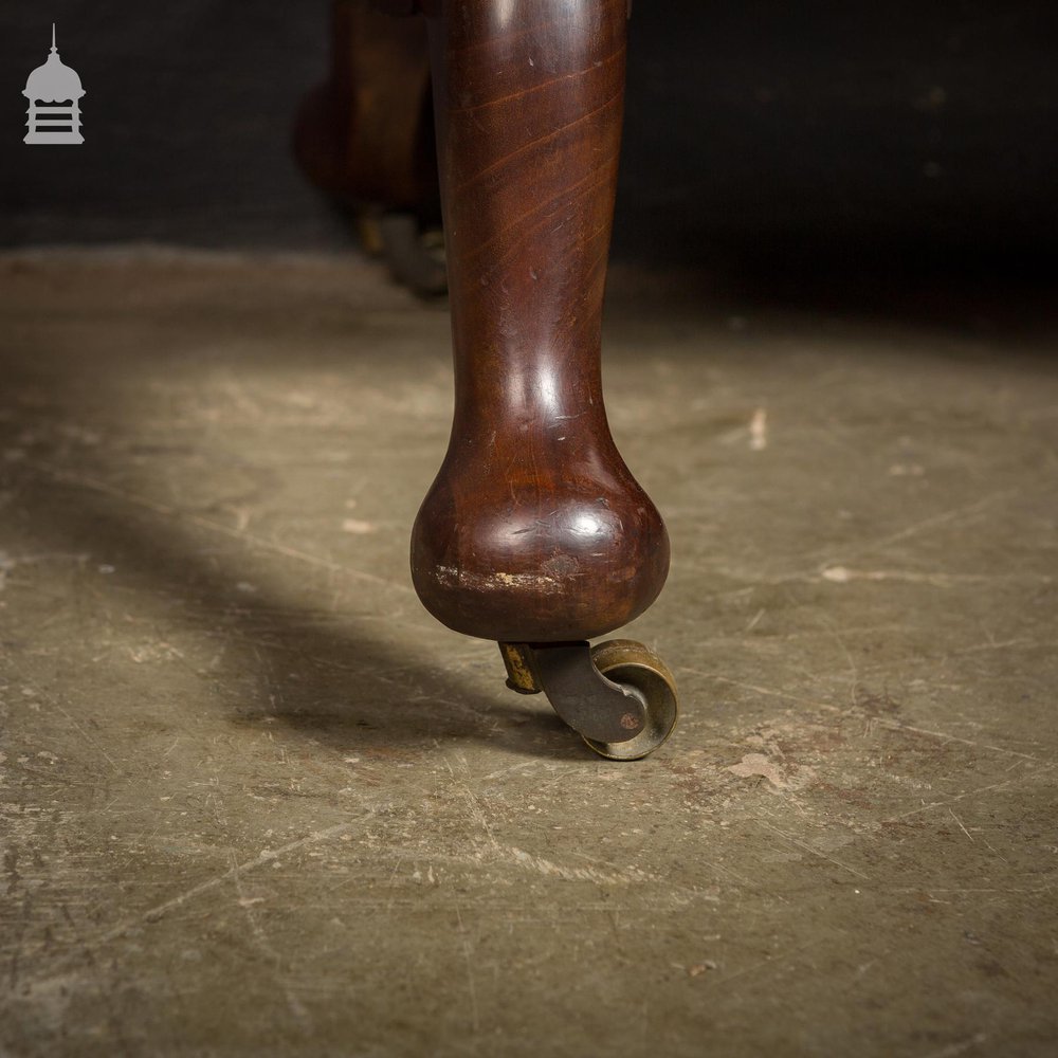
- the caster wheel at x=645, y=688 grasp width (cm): 3
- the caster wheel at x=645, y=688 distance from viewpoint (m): 0.61
